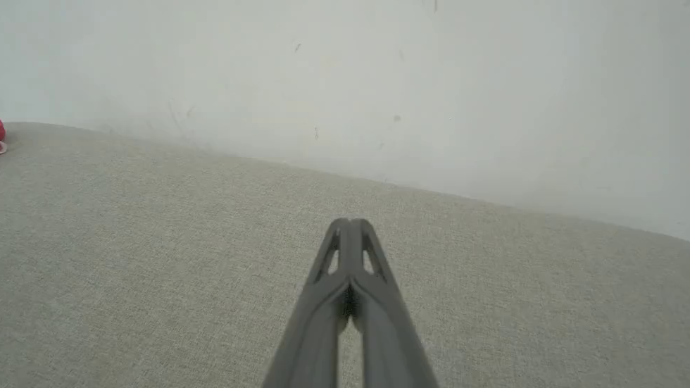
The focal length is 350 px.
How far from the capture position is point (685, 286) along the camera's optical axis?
1.070ft

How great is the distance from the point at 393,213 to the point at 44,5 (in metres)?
0.668

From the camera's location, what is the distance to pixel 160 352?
0.226 metres

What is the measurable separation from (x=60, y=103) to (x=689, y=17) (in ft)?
3.249

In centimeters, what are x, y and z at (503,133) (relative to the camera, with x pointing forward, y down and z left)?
(48.2, -8.5, -22.3)

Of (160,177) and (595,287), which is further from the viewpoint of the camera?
(160,177)

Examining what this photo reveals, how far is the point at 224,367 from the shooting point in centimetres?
22.1

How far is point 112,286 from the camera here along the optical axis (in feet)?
0.863

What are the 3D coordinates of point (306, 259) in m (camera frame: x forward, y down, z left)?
(0.303, 0.056, 0.033)

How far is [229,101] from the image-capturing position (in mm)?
570

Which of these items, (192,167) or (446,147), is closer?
(192,167)

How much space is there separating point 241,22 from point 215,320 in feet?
1.360

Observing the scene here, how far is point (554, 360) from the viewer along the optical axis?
24.1 cm

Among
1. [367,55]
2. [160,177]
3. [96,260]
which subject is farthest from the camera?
[367,55]

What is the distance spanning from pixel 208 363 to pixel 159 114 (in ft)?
1.748

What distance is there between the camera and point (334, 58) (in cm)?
48.4

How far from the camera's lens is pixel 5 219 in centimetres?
31.9

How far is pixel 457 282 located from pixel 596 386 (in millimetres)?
114

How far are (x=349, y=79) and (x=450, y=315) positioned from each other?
0.353 metres

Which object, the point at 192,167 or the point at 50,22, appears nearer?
the point at 192,167

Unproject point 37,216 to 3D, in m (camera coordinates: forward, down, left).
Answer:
(0.324, 0.021, 0.290)

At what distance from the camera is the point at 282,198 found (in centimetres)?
38.3

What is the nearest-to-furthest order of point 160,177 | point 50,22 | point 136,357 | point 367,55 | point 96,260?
1. point 136,357
2. point 96,260
3. point 160,177
4. point 367,55
5. point 50,22
